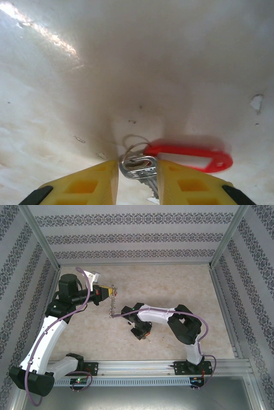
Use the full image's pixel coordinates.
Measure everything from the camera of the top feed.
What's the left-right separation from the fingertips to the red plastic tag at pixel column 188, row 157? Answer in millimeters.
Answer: right: 29 millimeters
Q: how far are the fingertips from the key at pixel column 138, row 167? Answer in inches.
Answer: around 0.2 inches
